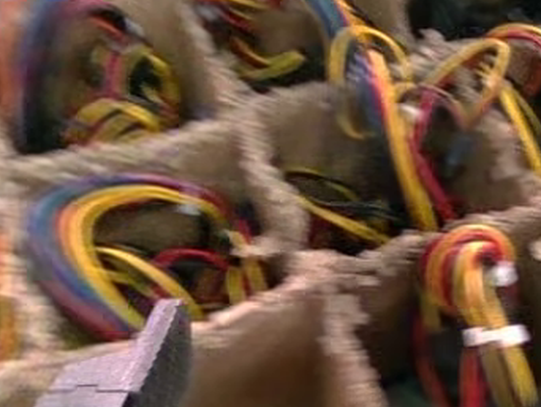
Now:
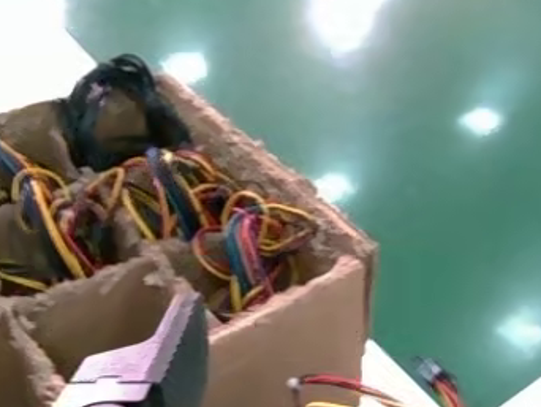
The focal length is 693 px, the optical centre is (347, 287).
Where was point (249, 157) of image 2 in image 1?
out of view
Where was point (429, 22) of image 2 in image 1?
out of view
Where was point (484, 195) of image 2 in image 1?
out of view
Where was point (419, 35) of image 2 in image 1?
out of view
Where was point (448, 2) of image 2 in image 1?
out of view
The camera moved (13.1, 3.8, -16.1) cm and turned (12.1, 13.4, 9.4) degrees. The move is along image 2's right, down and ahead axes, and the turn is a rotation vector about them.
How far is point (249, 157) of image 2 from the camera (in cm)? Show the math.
Match in image 1: out of view, so can't triangulate
Depth ≈ 47.5 cm
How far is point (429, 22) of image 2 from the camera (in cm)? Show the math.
Match in image 1: out of view, so can't triangulate
Depth ≈ 274.1 cm
